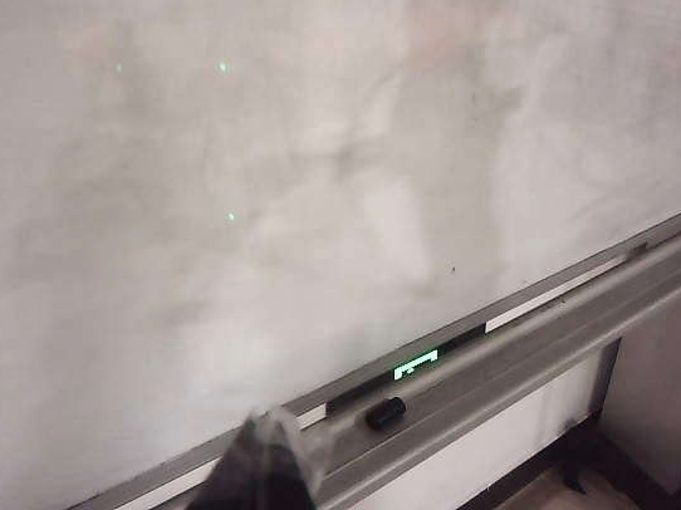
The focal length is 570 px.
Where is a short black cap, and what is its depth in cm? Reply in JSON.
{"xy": [386, 412], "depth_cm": 46.7}
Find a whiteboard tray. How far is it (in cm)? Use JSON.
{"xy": [554, 334], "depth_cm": 56.4}
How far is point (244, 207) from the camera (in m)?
0.34
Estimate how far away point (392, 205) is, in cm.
41.4
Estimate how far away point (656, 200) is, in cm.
65.6
